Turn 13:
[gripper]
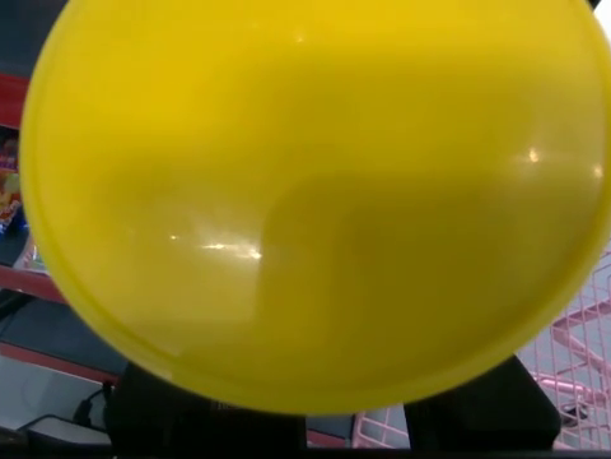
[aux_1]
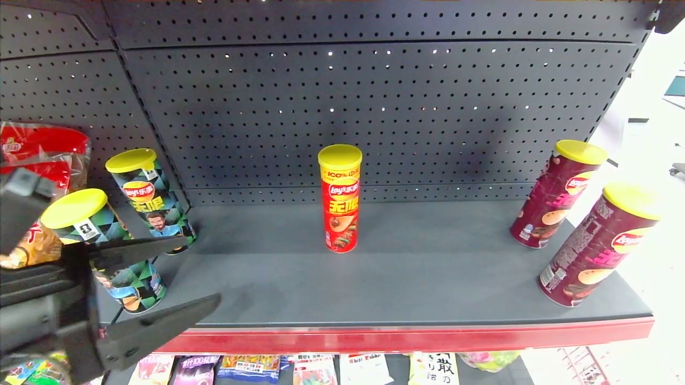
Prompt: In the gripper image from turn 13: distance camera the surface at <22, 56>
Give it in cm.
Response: roughly 31.0 cm

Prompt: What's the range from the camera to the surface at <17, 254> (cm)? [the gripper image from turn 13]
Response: roughly 66.1 cm

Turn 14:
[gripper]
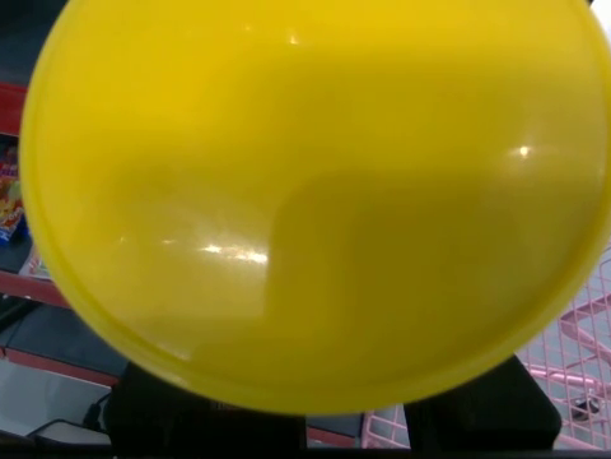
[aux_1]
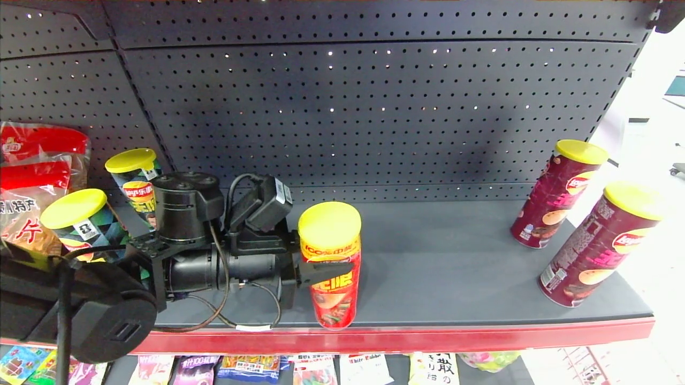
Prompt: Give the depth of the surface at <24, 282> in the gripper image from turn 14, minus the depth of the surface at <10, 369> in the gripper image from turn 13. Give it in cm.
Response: -35.4 cm

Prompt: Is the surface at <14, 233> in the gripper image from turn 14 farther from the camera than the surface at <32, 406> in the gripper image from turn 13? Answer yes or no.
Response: no

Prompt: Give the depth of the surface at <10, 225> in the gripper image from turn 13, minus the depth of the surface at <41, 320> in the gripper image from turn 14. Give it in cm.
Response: -35.5 cm

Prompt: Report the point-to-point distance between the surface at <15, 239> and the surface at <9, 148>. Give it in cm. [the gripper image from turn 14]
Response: roughly 18.9 cm

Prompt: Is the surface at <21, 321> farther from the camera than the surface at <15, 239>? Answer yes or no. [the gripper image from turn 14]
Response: yes

